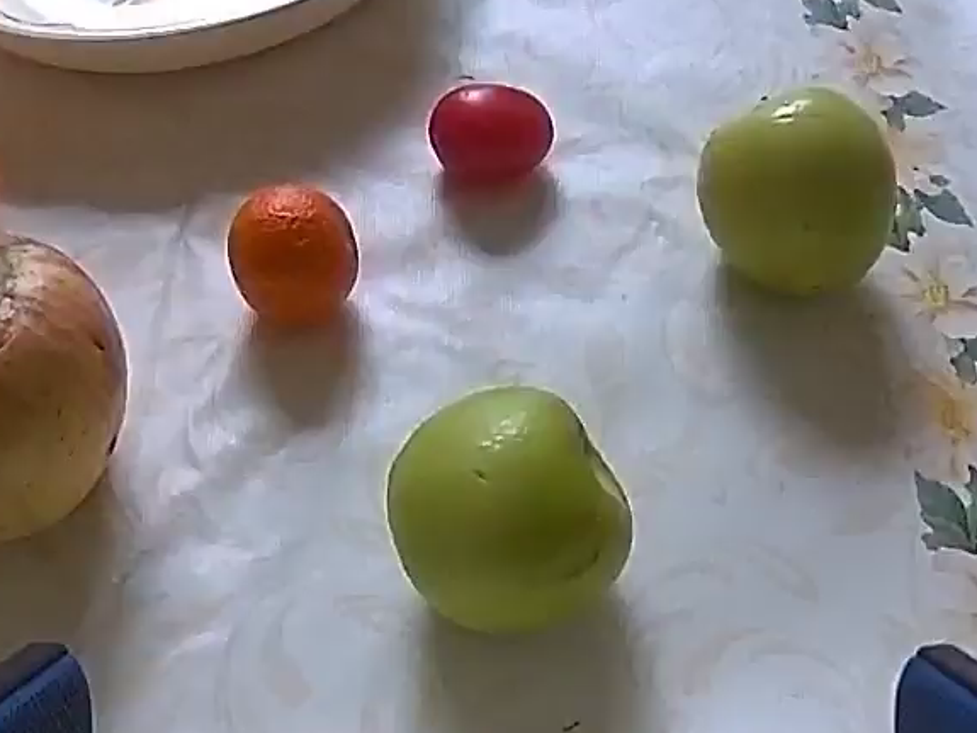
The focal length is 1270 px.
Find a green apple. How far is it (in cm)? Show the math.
Location: (510, 507)
Edge pixels: (450, 404), (559, 623)
Size in the image = sqrt((559 - 450)**2 + (623 - 404)**2) = 245 px
Real size ~ 5.0 cm
Depth = focal length * real size / size in the image = 1270 * 5.0 / 245 = 25.9 cm
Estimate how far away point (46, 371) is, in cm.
25.4
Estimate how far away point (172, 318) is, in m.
0.327
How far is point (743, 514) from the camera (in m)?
0.296
